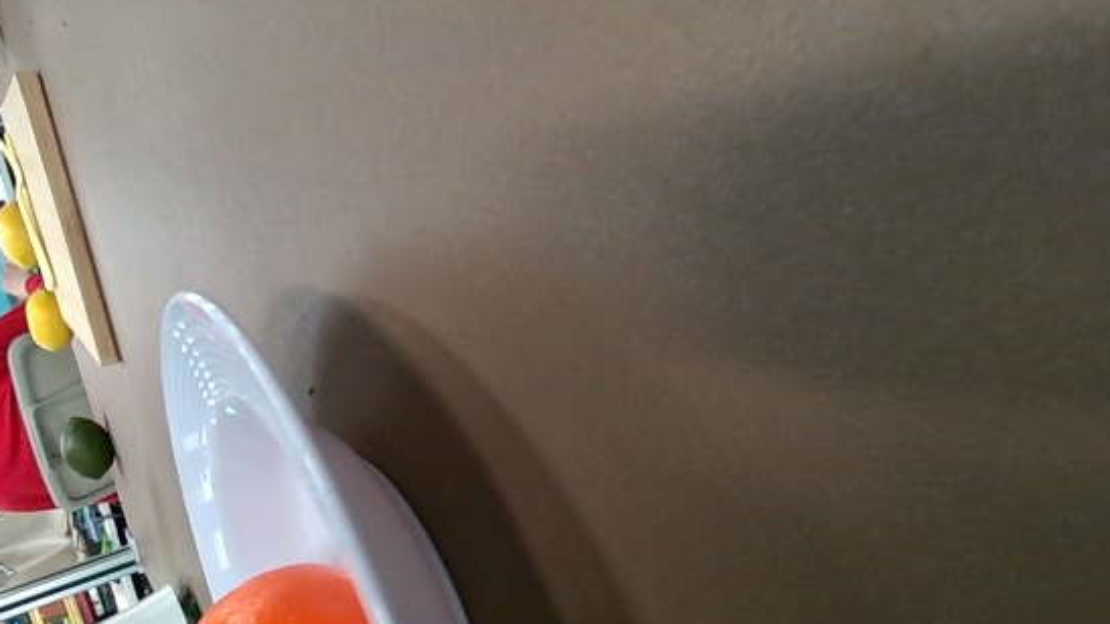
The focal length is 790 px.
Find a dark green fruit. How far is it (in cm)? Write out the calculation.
Pixel: (84, 440)
Edge pixels: (62, 427), (109, 466)
Apparent size = √((109 − 62)² + (466 − 427)²) = 61 px
Real size ≈ 8.0 cm
Distance from the camera = focal length × real size / apparent size = 790 × 8.0 / 61 = 103.6 cm
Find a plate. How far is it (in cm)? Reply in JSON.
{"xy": [278, 495], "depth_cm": 26.5}
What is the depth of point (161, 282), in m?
0.417
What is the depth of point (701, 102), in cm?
9.3
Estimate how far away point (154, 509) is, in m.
0.791
